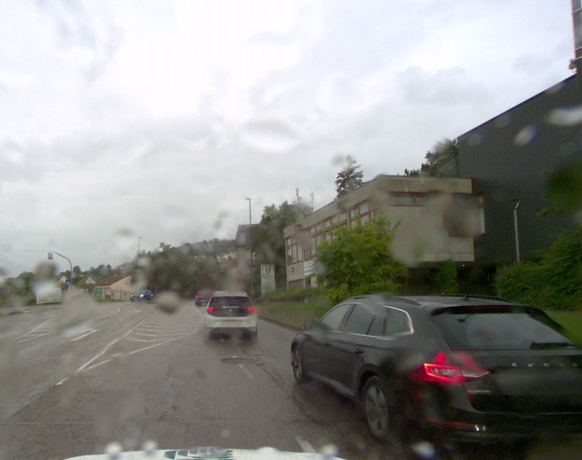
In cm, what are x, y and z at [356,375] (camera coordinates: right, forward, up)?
(69, 486, -160)

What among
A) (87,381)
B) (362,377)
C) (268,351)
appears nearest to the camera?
(362,377)

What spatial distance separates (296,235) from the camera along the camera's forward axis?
126ft

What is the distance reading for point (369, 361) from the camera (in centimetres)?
467

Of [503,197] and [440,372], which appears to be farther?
[503,197]

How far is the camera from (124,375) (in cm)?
697

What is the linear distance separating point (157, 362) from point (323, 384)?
3789mm

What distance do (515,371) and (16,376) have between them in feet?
24.4

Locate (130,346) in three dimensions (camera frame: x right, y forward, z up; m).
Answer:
(-4.42, 10.87, -3.14)

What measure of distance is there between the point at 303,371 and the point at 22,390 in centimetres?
450

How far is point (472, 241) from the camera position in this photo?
2819 centimetres

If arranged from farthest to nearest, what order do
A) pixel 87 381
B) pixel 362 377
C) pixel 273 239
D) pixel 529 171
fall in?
pixel 273 239, pixel 529 171, pixel 87 381, pixel 362 377

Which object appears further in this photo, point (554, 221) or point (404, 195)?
point (404, 195)

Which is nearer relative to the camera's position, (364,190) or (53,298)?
(364,190)

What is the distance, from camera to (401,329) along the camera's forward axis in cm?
432

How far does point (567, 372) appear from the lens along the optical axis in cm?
345

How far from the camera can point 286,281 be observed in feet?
145

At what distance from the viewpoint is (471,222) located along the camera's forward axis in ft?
94.4

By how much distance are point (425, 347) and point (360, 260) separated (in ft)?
36.3

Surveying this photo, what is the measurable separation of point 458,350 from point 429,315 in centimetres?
50

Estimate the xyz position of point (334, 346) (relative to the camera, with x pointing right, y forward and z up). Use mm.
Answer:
(514, 5458, -1453)

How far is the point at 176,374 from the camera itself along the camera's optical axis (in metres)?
7.19

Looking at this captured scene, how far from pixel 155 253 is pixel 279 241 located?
34.4m
